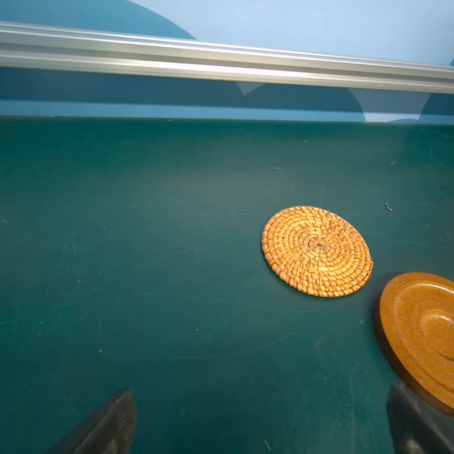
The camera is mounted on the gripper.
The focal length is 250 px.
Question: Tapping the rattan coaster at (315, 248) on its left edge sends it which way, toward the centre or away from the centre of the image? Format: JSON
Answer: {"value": "away from the centre"}

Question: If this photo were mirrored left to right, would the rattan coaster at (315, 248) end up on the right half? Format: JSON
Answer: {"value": "no"}

